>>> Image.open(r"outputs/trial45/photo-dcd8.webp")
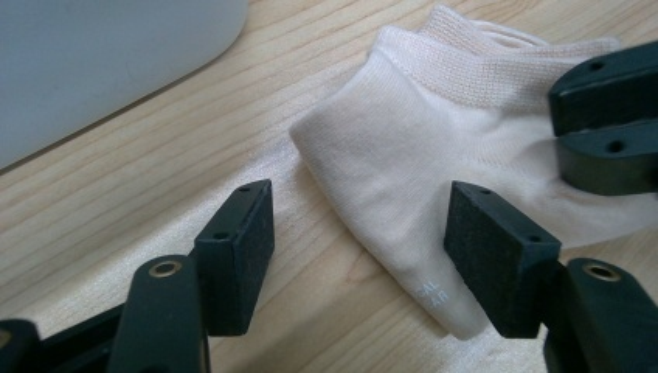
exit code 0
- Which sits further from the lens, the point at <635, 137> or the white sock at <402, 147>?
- The white sock at <402, 147>.
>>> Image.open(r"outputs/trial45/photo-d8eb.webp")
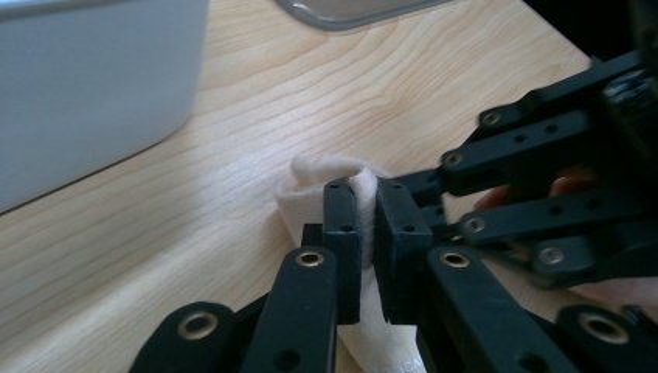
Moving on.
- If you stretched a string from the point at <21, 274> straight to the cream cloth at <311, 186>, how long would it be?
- Roughly 9.7 cm.
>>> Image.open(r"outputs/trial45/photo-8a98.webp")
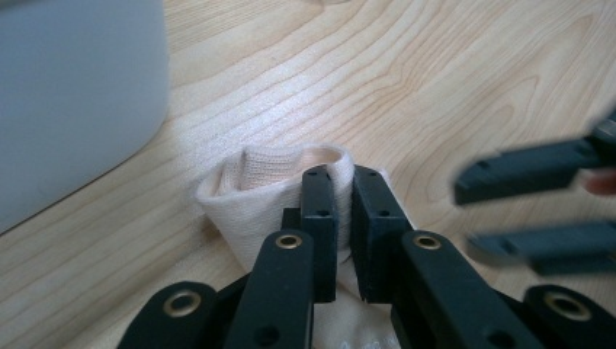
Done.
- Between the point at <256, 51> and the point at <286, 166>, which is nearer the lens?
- The point at <286, 166>.
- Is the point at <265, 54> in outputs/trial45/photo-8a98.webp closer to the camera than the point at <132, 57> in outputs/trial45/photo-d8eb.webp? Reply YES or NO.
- NO.
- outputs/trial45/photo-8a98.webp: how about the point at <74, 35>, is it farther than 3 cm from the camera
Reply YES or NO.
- YES.
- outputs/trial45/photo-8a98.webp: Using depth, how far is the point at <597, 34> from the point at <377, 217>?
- Roughly 35.1 cm.
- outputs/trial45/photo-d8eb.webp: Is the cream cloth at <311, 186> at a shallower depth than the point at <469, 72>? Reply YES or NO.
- YES.
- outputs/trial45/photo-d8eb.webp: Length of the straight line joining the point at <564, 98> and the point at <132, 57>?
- Roughly 13.2 cm.
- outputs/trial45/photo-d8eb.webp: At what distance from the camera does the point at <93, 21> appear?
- Roughly 7.8 cm.
